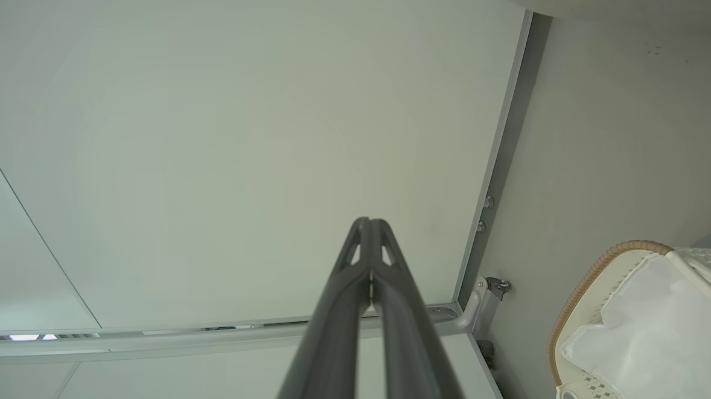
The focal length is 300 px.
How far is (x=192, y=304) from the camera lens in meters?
0.917

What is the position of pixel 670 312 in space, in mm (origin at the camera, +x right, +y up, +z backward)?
(415, -149, -361)

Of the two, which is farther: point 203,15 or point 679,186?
point 203,15

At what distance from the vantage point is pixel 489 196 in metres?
0.880

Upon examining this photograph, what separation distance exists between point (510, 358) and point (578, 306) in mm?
495

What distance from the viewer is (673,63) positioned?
0.389m

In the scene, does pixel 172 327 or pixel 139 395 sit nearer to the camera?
pixel 139 395

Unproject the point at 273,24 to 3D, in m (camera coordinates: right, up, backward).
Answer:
(-0.158, 0.341, -0.573)

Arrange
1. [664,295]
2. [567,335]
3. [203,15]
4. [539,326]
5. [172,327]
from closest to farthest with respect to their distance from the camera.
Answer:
[664,295] → [567,335] → [203,15] → [539,326] → [172,327]

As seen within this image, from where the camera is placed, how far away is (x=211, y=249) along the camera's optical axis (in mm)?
812

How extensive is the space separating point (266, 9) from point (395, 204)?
52.4 centimetres

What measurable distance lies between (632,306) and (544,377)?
39.4 centimetres

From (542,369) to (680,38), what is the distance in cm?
69.4

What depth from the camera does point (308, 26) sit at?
0.580 metres

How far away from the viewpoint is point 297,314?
971 mm

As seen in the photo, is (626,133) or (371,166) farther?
(371,166)

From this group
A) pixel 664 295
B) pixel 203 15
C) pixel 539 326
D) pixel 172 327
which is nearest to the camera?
pixel 664 295

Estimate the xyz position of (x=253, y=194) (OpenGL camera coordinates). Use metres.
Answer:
(-0.254, 0.011, -0.747)

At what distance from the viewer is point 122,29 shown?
0.546 meters

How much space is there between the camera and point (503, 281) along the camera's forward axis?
0.809m

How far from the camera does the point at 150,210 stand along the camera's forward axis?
2.409 feet

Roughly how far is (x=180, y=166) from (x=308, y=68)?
0.370 m

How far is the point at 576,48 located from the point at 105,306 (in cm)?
138.5
